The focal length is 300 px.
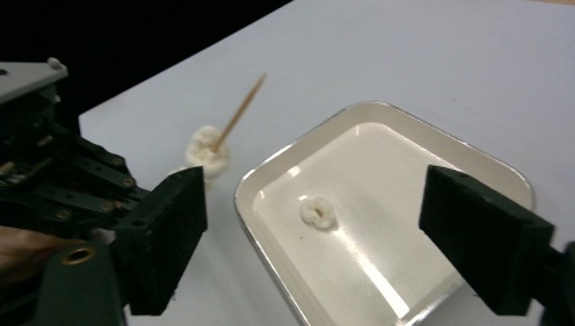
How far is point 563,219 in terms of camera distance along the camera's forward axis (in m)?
0.165

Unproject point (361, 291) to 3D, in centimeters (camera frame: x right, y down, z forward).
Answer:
(4.3, 7.3, 16.8)

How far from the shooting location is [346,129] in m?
0.261

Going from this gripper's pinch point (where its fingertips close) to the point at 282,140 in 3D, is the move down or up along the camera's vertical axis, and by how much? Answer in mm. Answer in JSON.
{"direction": "up", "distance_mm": 28}

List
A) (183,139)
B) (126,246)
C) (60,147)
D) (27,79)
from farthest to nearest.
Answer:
(183,139) → (60,147) → (27,79) → (126,246)

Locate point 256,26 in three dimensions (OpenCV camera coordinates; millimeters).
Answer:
(-52, -236, 509)

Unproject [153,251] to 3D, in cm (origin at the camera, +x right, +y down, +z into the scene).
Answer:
(-3.0, 2.0, 6.7)

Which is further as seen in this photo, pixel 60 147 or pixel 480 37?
pixel 480 37

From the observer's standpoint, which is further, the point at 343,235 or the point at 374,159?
the point at 374,159

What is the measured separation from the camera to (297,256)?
0.195m

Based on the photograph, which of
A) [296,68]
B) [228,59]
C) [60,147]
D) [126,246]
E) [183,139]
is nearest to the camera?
[126,246]

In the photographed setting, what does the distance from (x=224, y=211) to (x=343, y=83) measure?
0.599 ft

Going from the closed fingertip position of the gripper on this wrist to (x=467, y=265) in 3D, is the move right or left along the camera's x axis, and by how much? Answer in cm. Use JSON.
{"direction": "right", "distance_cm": 3.9}

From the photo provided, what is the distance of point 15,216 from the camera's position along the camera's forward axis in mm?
168

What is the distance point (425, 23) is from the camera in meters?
0.350

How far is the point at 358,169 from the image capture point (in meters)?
0.229

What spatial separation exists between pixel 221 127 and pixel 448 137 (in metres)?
0.224

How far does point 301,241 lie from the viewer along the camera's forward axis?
20.1 centimetres

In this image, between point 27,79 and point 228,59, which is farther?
point 228,59

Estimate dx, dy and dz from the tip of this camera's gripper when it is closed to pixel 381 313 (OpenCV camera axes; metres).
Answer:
(0.042, 0.074, 0.045)

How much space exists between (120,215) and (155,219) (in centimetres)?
14.1

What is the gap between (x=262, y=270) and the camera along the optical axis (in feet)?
0.650

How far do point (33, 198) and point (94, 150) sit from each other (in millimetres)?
47

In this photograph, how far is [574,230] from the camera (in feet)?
0.526

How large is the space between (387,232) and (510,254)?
12.6cm

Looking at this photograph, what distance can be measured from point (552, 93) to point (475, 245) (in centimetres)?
23.0

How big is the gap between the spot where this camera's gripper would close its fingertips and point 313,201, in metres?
0.101
